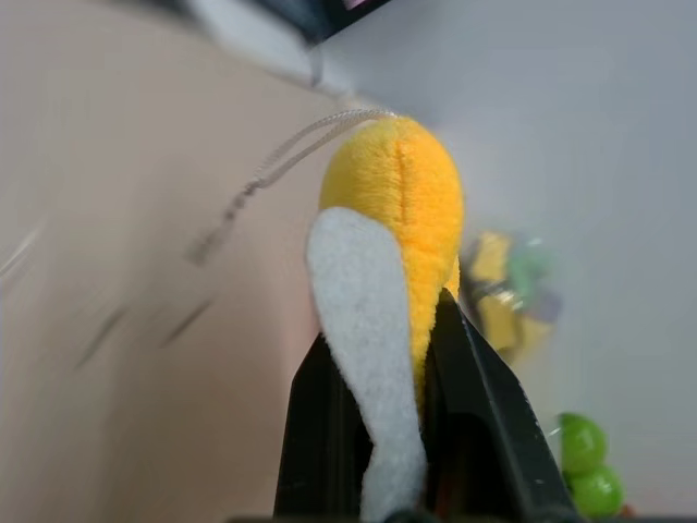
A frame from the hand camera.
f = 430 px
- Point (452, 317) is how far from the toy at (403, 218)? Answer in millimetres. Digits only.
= 19
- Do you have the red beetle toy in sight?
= no
